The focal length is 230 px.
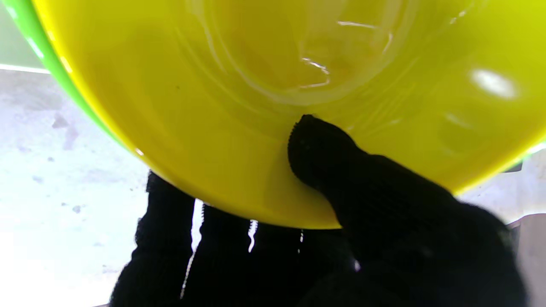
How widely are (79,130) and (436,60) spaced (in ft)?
0.96

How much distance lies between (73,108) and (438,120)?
293 millimetres

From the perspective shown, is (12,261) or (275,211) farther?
(12,261)

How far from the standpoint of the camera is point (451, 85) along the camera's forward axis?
0.419 feet

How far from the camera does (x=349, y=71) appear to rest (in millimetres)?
133

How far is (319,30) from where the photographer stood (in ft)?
0.40

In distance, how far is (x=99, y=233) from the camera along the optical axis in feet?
0.80

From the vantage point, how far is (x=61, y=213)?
228 millimetres

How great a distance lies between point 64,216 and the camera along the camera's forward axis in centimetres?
22.9

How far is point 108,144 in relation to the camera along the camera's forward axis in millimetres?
235

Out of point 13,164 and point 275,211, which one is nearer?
point 275,211

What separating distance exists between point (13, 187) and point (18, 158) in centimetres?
2.8

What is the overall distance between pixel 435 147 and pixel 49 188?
0.32 meters

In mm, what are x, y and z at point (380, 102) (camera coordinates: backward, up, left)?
(-134, 29, -67)

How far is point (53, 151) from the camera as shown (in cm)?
21.8

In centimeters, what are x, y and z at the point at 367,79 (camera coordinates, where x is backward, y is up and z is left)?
(-13.5, 4.3, -6.0)

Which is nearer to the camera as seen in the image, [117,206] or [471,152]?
[471,152]
